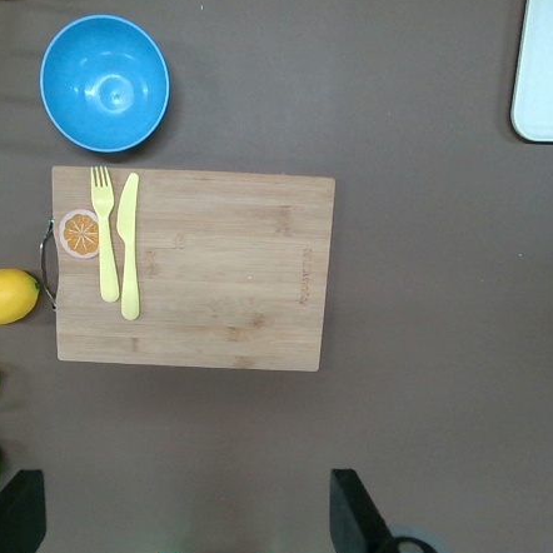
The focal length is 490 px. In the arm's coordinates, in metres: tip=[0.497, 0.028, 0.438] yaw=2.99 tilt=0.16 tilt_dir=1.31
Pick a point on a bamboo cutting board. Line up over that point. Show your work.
Bamboo cutting board: at (233, 244)
Spot straight below the gripper: (216, 260)
Gap right in the image: about 0.021 m
Gap up in the image: about 0.019 m
Image right, in the arm's axes = (cos(yaw), sin(yaw)) = (cos(2.99), sin(2.99)) = (-0.989, 0.151)
Image up, in the arm's axes = (-sin(yaw), cos(yaw)) = (-0.151, -0.989)
Move = gap right * image right + gap up * image up = 0.021 * (-0.989, 0.151) + 0.019 * (-0.151, -0.989) = (-0.024, -0.016) m
New position = tip + move = (0.497, 0.028) + (-0.024, -0.016) = (0.473, 0.012) m
Length of the move = sqrt((-0.024)^2 + (-0.016)^2) = 0.029 m
Lined up before the move (within 0.02 m)? 0.029 >= 0.02, so no
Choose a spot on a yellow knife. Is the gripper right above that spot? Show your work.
Yellow knife: at (128, 207)
Spot straight below the gripper: (216, 260)
Gap right in the image: about -0.101 m
Gap up in the image: about 0.066 m
Image right, in the arm's axes = (cos(yaw), sin(yaw)) = (cos(2.99), sin(2.99)) = (-0.989, 0.151)
Image up, in the arm's axes = (-sin(yaw), cos(yaw)) = (-0.151, -0.989)
Move = gap right * image right + gap up * image up = -0.101 * (-0.989, 0.151) + 0.066 * (-0.151, -0.989) = (0.090, -0.081) m
New position = tip + move = (0.497, 0.028) + (0.090, -0.081) = (0.587, -0.053) m
Length of the move = sqrt(0.090^2 + (-0.081)^2) = 0.121 m
Lined up (within 0.02 m)? 0.121 >= 0.02, so no
